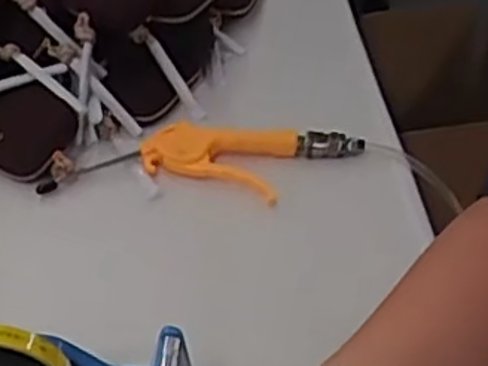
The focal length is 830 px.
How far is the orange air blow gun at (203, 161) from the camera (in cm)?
73.5
